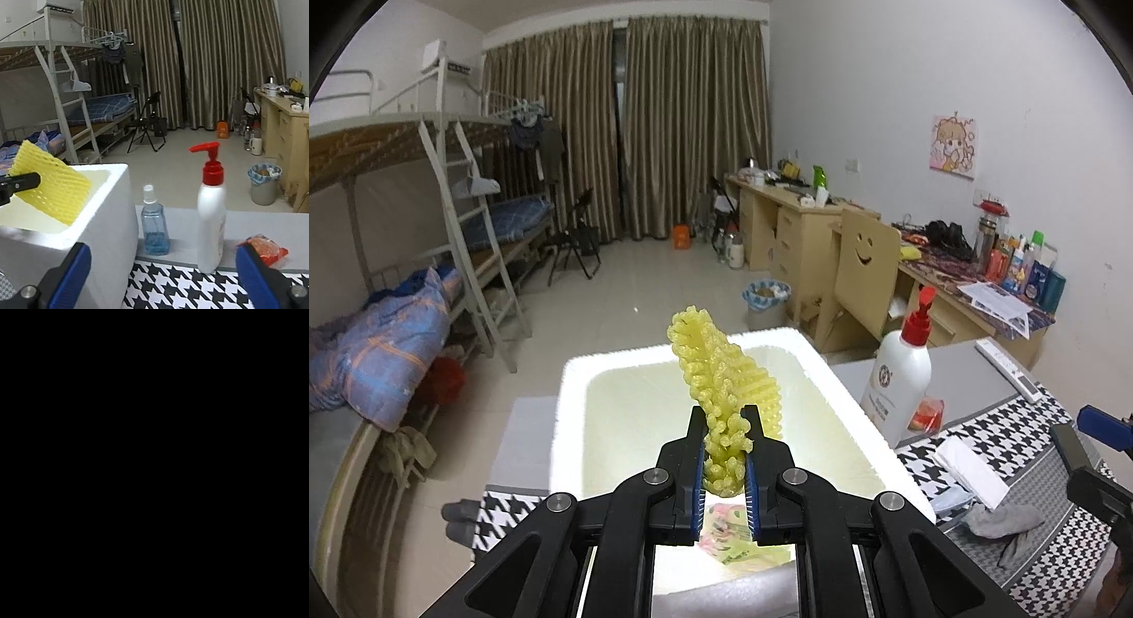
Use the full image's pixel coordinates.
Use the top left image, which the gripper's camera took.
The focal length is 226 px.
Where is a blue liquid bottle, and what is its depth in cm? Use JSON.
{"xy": [154, 226], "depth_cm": 35.2}
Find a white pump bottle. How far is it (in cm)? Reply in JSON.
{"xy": [210, 222], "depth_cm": 28.0}
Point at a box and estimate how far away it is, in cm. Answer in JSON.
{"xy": [97, 229], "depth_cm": 22.8}
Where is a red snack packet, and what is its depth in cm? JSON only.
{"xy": [267, 248], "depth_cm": 32.5}
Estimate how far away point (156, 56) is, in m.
3.258
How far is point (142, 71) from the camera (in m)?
3.409
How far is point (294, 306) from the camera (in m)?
0.066
